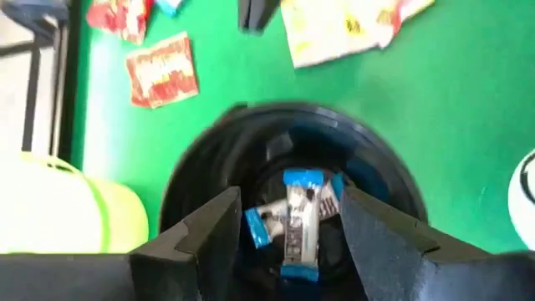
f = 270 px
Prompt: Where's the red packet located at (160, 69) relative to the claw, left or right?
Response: Left.

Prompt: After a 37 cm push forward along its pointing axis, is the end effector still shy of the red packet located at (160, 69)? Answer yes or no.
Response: No.

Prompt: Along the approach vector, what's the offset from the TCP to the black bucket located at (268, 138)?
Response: 8.7 cm.

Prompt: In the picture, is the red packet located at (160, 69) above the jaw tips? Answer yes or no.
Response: Yes.

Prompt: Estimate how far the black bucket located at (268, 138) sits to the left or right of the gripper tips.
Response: 1.1 cm to the left.

